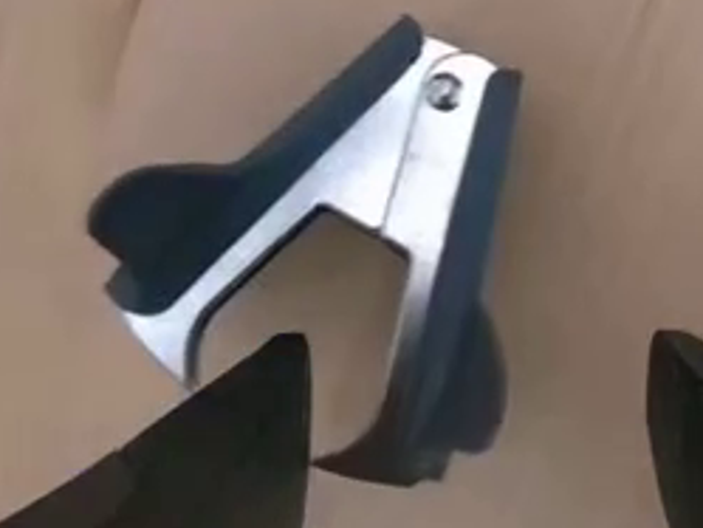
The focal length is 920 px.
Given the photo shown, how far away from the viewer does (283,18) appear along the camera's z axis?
12.8 cm

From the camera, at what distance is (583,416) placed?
0.422 ft

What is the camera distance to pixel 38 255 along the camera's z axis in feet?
0.467

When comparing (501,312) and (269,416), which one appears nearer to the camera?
(269,416)

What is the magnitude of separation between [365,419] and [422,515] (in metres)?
0.016

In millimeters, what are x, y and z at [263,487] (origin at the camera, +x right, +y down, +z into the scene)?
(-7, 19, 80)

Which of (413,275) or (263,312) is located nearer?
(413,275)

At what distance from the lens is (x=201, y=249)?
11.3 cm

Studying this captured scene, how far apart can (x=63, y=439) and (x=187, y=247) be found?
51mm

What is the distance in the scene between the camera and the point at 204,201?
0.113 m

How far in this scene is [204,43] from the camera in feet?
0.431

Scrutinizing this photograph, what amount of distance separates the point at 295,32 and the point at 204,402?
0.207ft

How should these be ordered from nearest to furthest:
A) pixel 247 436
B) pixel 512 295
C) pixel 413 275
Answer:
pixel 247 436 → pixel 413 275 → pixel 512 295

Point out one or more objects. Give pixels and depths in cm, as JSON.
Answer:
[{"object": "black-and-metal stapler remover", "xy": [430, 187], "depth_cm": 10.7}]

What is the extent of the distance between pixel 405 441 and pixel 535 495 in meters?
0.035

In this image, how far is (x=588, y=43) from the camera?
0.120m

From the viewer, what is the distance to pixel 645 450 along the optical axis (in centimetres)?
12.7

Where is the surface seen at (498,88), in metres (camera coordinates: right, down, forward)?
(0.018, -0.021, 0.107)
